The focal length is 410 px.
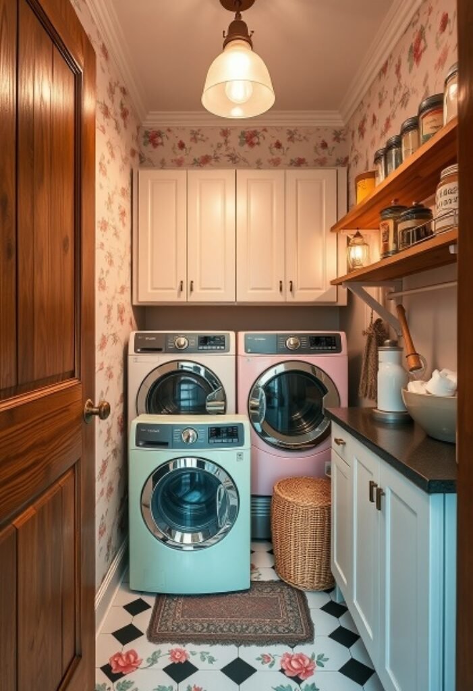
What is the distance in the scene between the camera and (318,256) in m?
2.53

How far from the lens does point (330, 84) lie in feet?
7.75

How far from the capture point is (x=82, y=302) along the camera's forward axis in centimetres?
109

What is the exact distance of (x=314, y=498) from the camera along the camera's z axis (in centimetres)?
197

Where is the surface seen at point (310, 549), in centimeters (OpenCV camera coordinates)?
(35, 97, 193)

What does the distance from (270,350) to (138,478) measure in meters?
0.97

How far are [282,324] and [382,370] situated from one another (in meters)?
1.31

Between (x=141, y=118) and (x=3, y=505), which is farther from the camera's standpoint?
(x=141, y=118)

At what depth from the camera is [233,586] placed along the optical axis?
1919 millimetres

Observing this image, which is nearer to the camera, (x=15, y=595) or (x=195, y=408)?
(x=15, y=595)

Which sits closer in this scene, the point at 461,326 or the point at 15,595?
the point at 461,326

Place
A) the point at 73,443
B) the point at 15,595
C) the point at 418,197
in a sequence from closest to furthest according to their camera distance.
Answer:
the point at 15,595 < the point at 73,443 < the point at 418,197

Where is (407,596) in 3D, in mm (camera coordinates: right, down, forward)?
(447, 658, 1064)

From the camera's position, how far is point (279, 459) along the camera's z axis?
2.29m

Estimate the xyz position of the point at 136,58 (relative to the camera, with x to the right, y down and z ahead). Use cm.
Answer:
(-52, -149, 212)

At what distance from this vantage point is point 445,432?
1262mm

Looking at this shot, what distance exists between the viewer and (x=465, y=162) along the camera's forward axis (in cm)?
61

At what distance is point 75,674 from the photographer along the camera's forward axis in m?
1.02

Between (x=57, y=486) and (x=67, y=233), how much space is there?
60cm

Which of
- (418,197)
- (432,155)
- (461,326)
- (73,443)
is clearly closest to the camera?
(461,326)

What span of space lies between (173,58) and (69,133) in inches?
58.4

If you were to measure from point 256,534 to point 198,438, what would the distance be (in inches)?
35.0
